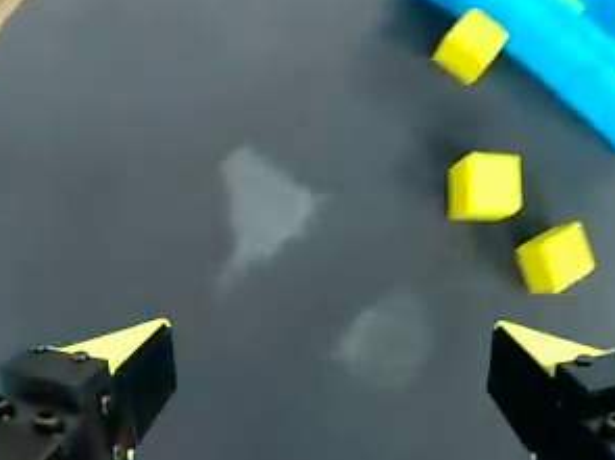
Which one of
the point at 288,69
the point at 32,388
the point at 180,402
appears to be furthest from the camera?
the point at 288,69

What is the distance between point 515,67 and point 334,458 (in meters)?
0.275

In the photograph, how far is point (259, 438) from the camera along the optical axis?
0.228 m

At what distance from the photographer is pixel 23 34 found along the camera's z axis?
9.91 inches

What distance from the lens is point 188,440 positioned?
22.6 cm

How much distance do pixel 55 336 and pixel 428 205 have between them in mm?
237

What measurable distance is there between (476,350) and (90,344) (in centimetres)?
21.4

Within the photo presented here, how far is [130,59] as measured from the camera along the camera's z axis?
0.827 ft

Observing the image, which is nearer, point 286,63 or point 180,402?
point 180,402

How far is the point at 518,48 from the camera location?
0.245 m

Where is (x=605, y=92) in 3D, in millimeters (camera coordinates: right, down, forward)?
(185, -80, 217)

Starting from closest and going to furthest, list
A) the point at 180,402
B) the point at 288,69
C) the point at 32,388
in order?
the point at 32,388, the point at 180,402, the point at 288,69

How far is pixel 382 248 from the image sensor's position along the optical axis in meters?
0.244

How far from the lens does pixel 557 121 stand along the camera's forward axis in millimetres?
257

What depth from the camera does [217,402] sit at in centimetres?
23.0

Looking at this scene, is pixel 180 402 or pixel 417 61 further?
pixel 417 61

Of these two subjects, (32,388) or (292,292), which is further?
(292,292)

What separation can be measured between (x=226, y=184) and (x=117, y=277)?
3.31 inches

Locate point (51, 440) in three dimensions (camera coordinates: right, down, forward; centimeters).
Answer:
(-4.1, 3.6, 5.7)

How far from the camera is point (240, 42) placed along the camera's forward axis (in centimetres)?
25.6

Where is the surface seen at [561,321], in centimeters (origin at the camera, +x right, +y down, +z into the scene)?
(15.9, 6.3, 24.1)

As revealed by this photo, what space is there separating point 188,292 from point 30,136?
14.9cm

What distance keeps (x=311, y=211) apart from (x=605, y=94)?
7.81 inches
